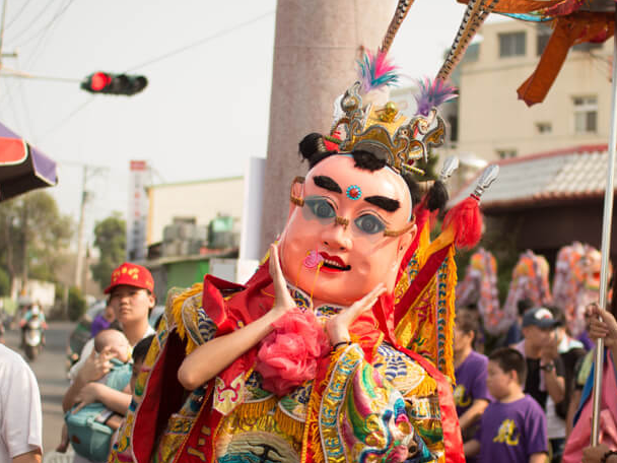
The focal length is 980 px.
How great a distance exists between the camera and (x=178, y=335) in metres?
3.57

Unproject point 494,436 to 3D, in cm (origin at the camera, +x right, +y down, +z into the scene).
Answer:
(119, 131, 624)

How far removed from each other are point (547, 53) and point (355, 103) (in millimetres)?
1428

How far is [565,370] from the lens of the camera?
766cm

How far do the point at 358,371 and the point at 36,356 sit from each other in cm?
2449

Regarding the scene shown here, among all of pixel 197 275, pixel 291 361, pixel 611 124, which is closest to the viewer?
pixel 291 361

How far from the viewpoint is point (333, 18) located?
487cm

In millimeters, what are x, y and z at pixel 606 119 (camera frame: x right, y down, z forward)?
(8391, -3157, 27617)

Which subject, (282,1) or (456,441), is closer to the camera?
(456,441)

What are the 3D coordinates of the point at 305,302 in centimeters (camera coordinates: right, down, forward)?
(-1, 25, 349)

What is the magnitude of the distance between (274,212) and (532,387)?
11.6 ft

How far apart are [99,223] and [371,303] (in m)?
77.7

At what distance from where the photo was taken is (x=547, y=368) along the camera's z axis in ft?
24.3

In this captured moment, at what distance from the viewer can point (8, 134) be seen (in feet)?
16.2

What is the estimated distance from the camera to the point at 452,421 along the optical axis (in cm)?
351

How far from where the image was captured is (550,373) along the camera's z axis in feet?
24.1

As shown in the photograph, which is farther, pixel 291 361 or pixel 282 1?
pixel 282 1

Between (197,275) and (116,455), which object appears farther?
(197,275)

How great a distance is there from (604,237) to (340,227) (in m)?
1.45

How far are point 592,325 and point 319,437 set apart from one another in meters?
1.25

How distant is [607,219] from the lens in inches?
161

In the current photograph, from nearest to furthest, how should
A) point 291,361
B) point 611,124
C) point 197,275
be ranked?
point 291,361, point 611,124, point 197,275

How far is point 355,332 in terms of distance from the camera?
136 inches
